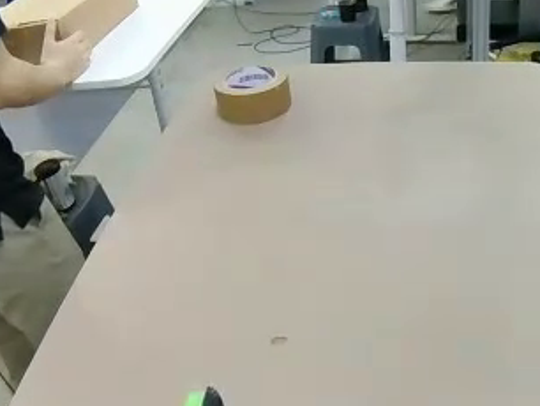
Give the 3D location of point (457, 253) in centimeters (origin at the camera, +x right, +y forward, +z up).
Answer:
(19.1, 63.2, -5.2)

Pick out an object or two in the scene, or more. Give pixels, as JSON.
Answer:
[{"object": "cardboard box", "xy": [69, 7]}]

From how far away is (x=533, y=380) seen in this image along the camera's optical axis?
49.2cm

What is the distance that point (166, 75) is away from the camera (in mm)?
3303

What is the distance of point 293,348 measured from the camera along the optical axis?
0.566 metres

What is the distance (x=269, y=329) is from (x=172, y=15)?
39.57 inches

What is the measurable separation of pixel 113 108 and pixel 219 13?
121.8 centimetres

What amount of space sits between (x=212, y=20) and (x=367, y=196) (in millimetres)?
3373

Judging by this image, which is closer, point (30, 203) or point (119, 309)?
point (119, 309)

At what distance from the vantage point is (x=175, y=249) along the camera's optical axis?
70.4cm

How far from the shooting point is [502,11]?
118.41 inches

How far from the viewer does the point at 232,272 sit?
661 millimetres

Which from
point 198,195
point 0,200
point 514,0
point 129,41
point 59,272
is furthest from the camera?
point 514,0

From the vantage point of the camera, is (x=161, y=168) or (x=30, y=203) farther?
(x=30, y=203)

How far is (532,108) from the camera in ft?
2.746

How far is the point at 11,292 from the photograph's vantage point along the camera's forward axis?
3.160ft

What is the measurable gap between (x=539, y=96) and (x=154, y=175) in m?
0.555

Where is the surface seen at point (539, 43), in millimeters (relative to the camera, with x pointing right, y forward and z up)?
(1292, 2839, 782)
